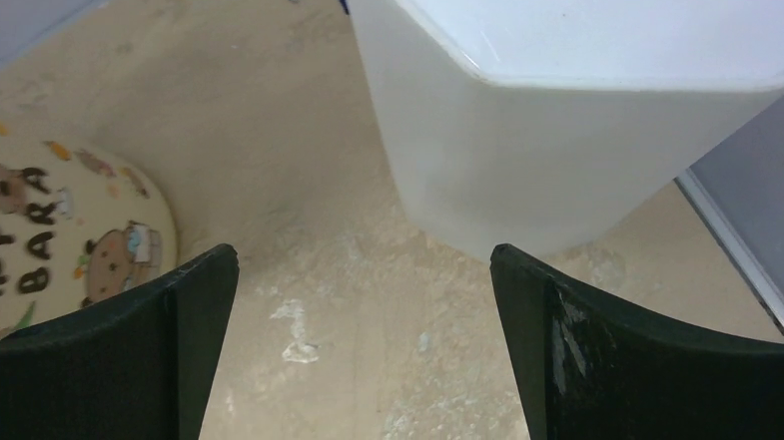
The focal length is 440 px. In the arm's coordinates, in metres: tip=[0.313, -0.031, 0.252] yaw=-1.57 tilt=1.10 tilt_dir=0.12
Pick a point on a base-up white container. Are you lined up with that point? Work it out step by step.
Base-up white container: pixel (567, 73)
Where the gripper would land if lowered vertically: (430, 277)
Gap right in the picture ≈ 0.062 m
Gap up in the picture ≈ 0.040 m
Picture right, in the arm's axes = (cos(yaw), sin(yaw)) = (cos(-1.57), sin(-1.57)) = (0.001, -1.000)
Picture up, in the arm's axes = (-sin(yaw), cos(yaw)) = (1.000, 0.001)
Move = gap right × picture right + gap up × picture up = 0.062 × (0.001, -1.000) + 0.040 × (1.000, 0.001) = (0.040, -0.062) m
Goal = tip + move = (0.313, -0.031) + (0.040, -0.062) = (0.353, -0.093) m
Length of the move = √(0.040² + (-0.062)²) = 0.074 m
Lined up (within 0.02 m)? 0.074 ≥ 0.02, so no
